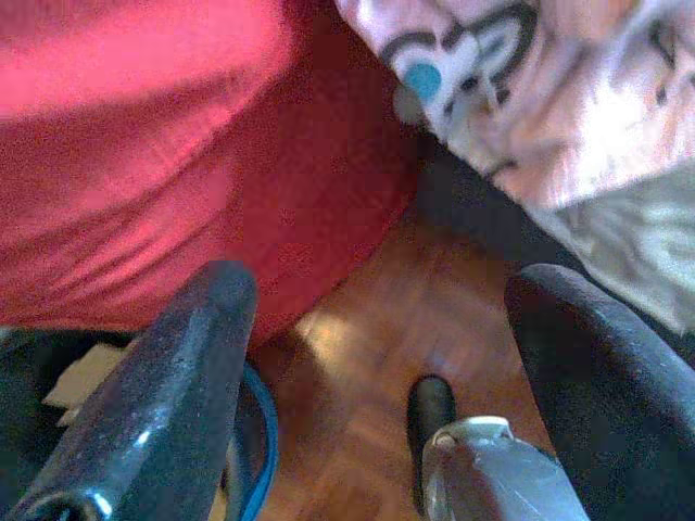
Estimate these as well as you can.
[request] How far away from the viewer does the brown wooden floor at (358, 370) sit? [centimetres] Digits only.
[reply] 66.5
[request] Estimate depth: the spot at pixel (441, 409). [centimetres] Digits only.
[reply] 60.8
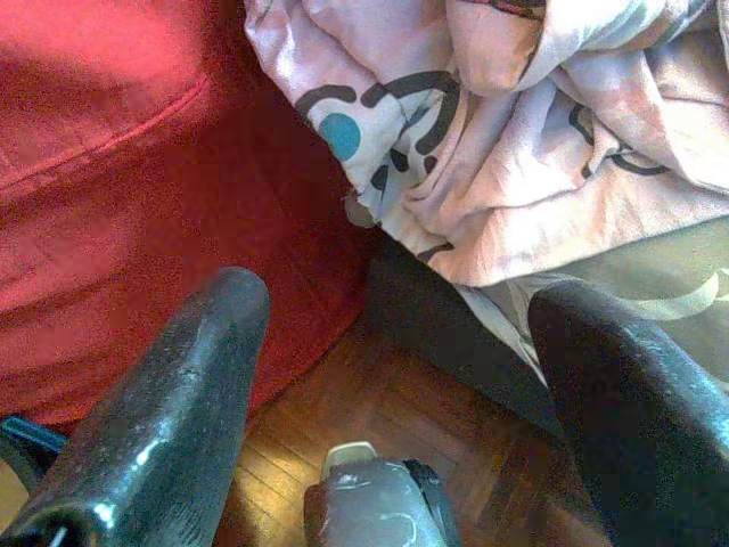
[request] How far away from the viewer does the spot at pixel (478, 325) sit? [centimetres] Digits only.
[reply] 42.1
[request] Estimate depth: the spot at pixel (617, 73). [centimetres] Digits only.
[reply] 23.0
